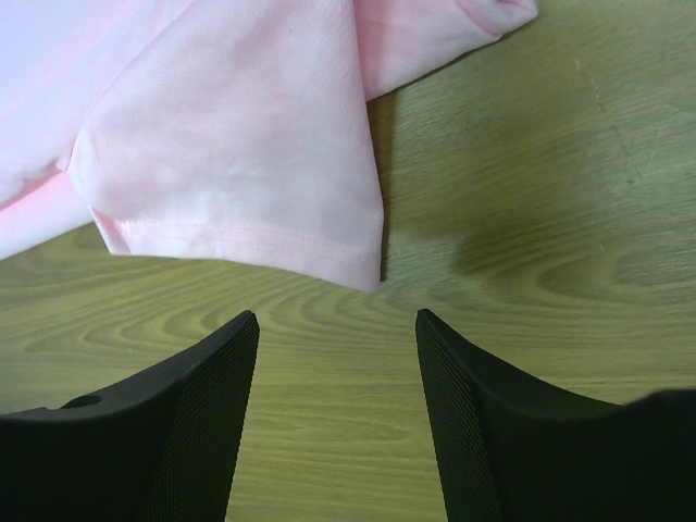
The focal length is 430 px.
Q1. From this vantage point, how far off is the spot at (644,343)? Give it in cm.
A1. The spot at (644,343) appears at a camera distance of 15.0 cm.

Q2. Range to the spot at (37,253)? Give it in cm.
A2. Measured from the camera, the spot at (37,253) is 28.0 cm away.

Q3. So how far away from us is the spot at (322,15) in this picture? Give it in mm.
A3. The spot at (322,15) has a depth from the camera of 119 mm.

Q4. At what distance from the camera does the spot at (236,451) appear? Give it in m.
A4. The range from the camera to the spot at (236,451) is 0.124 m.

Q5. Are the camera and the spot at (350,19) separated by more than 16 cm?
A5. No

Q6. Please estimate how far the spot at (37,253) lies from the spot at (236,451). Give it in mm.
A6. In the real scene, the spot at (37,253) and the spot at (236,451) are separated by 241 mm, point to point.

